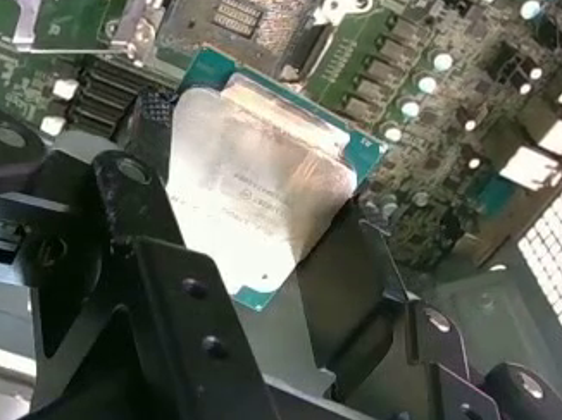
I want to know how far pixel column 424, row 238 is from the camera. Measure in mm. About 383 mm
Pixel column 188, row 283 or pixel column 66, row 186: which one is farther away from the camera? Pixel column 66, row 186
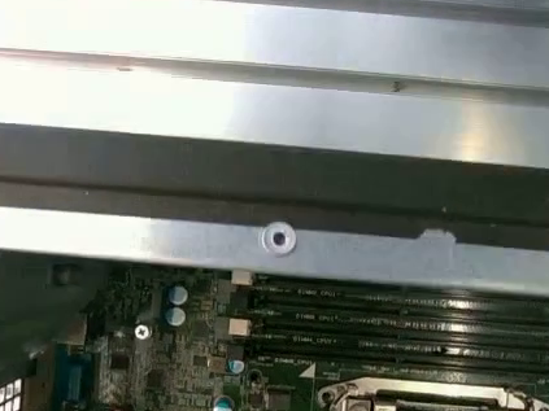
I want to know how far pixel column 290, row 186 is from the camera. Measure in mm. About 75 mm
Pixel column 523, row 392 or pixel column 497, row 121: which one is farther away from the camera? Pixel column 497, row 121
